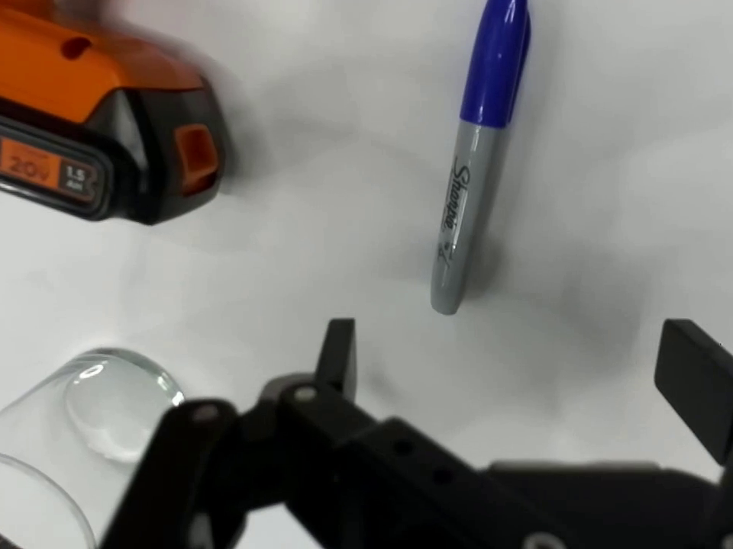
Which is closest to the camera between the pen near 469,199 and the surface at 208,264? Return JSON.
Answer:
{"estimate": "pen near 469,199"}
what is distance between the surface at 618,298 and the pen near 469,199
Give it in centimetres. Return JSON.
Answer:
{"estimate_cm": 8.0}
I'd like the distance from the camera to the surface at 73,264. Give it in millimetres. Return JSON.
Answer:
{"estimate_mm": 287}
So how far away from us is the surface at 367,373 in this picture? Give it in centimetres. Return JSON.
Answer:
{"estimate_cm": 27.7}
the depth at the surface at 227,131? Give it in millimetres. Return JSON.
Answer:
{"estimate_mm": 244}
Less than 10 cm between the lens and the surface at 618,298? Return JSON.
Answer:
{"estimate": false}
